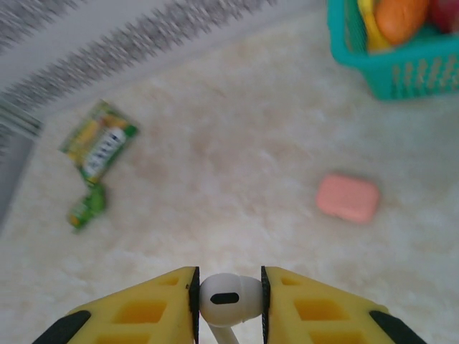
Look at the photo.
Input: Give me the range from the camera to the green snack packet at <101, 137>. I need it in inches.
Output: 20 inches or so.
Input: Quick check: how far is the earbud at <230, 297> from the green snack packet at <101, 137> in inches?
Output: Roughly 20 inches.
